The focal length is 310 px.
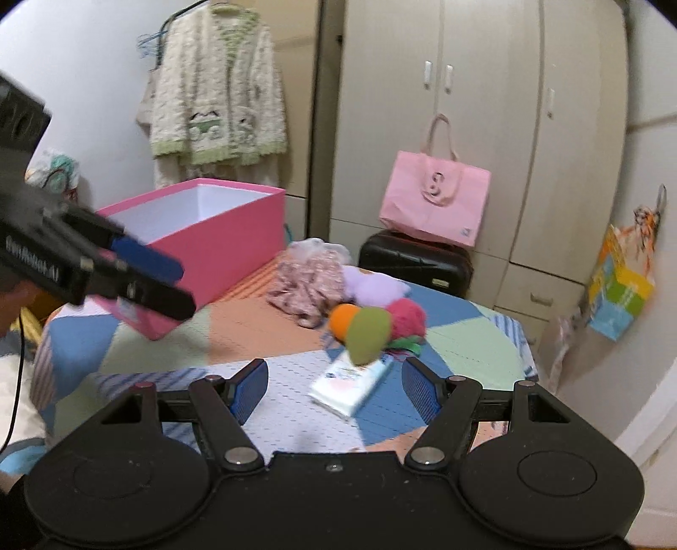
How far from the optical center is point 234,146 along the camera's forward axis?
41.10 inches

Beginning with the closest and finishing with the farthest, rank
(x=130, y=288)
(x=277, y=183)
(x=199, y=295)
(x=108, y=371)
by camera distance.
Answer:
(x=130, y=288), (x=108, y=371), (x=199, y=295), (x=277, y=183)

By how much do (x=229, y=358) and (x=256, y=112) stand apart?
1.120 m

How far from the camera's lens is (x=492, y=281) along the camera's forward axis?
3.495ft

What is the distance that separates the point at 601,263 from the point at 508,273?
38.9 centimetres

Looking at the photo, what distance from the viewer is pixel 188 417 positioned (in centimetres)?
8.2

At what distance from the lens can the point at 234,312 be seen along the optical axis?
375 mm

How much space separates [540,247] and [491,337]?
0.802 m

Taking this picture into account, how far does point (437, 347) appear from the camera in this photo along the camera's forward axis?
346mm

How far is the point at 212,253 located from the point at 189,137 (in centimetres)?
80.7

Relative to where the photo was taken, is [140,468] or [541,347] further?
[541,347]

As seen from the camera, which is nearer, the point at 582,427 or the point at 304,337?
the point at 582,427

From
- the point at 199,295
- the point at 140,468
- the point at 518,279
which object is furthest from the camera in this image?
the point at 518,279

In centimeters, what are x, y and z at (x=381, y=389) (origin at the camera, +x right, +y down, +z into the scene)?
(4.4, 8.9, 28.7)

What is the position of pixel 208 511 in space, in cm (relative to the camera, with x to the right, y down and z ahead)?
(-2.0, 3.5, 4.0)

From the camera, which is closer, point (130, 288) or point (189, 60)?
point (130, 288)

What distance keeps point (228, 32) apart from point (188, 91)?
0.995 ft

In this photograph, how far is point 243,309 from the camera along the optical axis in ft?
1.253

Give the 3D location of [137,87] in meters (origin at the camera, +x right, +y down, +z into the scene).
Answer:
(-0.984, -1.034, 1.091)

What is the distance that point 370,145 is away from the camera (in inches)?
40.66

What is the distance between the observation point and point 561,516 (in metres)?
0.031

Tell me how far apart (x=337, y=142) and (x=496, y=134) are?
572mm

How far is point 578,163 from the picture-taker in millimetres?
747
